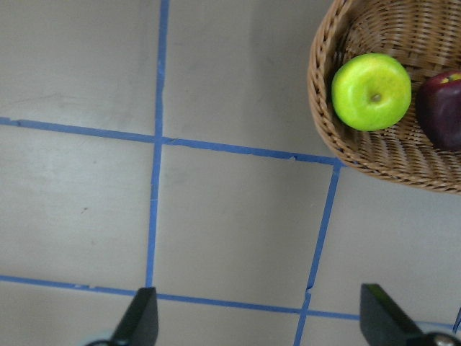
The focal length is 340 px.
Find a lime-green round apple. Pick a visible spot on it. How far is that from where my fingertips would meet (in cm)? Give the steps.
Where the fingertips would meet: at (256, 293), depth ≈ 16.0 cm
Lime-green round apple: at (372, 84), depth ≈ 34.3 cm
Ahead = object depth - fingertip depth = 34.3 - 16.0 = 18.3 cm
Right of the fingertips ≈ 13.2 cm
Down from the fingertips ≈ -14.8 cm
Straight-line distance = sqrt(ahead^2 + right^2 + down^2) = sqrt(18.3^2 + 13.2^2 + (-14.8)^2) = 27.0 cm
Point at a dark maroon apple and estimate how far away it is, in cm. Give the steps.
Location: (437, 102)
Edge pixels: (437, 75), (437, 147)
Span in the image = 147 - 75 = 72 px
Actual span ≈ 7.9 cm
Depth = focal length * actual span / span in the image = 340 * 7.9 / 72 = 37.3 cm
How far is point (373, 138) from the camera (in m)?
0.413
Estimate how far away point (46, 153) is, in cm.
43.7
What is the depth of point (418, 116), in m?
0.385
